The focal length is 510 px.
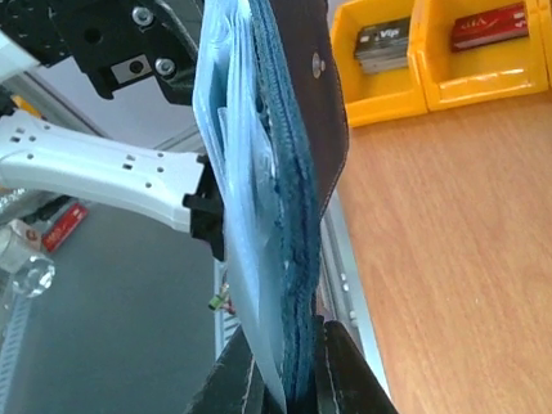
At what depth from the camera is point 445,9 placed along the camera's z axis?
59.5cm

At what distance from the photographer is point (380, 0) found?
62.3 cm

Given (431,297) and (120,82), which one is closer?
(120,82)

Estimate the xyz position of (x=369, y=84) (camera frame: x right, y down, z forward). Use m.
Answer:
(0.122, -0.159, 0.644)

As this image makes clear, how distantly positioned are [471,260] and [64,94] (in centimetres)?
59.9

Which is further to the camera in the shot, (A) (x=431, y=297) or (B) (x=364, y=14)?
(B) (x=364, y=14)

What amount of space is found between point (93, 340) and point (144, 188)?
0.30 metres

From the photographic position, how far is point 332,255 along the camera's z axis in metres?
0.54

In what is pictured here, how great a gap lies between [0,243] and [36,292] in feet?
0.32

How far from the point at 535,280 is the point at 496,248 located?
45 millimetres

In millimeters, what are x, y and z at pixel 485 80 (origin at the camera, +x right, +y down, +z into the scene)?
(213, -128, 499)

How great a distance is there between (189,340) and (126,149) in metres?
0.23

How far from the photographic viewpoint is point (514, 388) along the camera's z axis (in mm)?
384

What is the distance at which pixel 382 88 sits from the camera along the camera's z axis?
62.8 cm

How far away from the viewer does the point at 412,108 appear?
551 millimetres

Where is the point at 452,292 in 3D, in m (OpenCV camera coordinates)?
(0.156, 0.075, 0.449)

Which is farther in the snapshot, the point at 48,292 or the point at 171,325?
the point at 48,292

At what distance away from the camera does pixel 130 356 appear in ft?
2.00

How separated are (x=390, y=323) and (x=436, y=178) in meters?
0.16

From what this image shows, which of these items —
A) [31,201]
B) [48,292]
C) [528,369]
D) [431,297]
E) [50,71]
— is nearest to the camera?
[528,369]

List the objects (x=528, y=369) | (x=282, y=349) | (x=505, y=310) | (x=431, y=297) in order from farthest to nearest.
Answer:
(x=431, y=297) > (x=505, y=310) > (x=528, y=369) > (x=282, y=349)

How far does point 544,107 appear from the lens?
49.7 cm

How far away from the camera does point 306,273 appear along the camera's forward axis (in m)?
0.08
